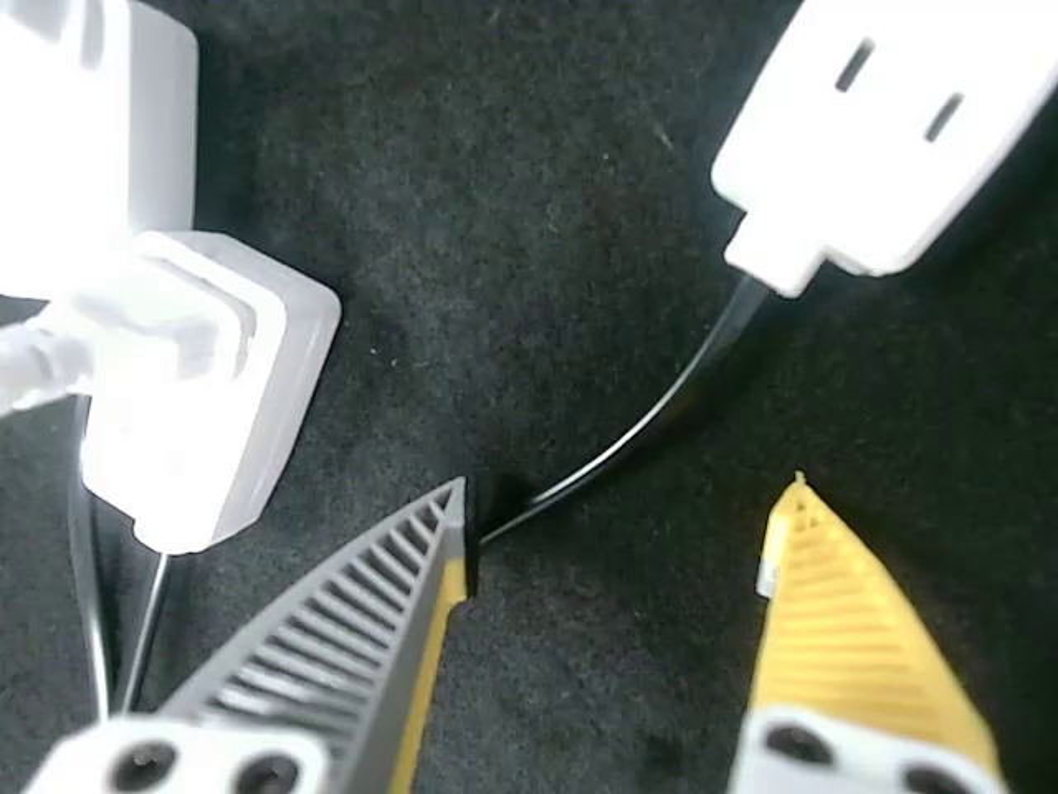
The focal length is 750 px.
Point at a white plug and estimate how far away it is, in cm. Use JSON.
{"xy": [886, 106], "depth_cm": 8.7}
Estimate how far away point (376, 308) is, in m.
0.129
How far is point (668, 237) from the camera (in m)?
0.115
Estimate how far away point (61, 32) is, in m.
0.107
